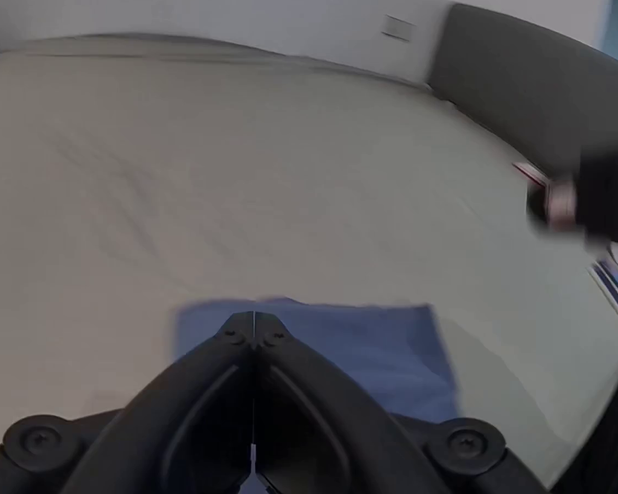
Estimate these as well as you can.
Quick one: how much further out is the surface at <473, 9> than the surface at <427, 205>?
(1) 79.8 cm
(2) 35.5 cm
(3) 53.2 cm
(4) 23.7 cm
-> (3) 53.2 cm
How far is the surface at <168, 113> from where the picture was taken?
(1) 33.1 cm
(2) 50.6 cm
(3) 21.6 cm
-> (2) 50.6 cm
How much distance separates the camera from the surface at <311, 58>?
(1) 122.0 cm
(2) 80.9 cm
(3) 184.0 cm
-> (1) 122.0 cm
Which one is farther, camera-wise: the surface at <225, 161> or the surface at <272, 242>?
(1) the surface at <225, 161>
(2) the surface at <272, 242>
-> (1) the surface at <225, 161>
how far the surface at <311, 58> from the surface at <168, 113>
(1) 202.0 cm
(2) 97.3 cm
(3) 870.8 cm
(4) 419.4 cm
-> (2) 97.3 cm
